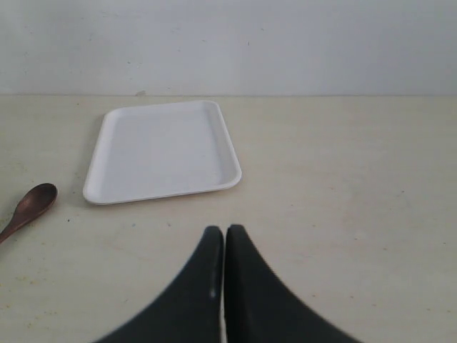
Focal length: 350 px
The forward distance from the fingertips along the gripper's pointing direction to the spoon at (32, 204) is 267 mm.
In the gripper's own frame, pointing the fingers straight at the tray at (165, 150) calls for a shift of 86 mm to the left and 101 mm down.
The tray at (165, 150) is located 412 mm from the end effector's fingertips.
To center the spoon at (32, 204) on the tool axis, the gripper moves 221 mm to the left and 123 mm down.
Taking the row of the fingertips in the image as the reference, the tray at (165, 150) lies above it.
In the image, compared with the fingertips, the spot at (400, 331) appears lower.
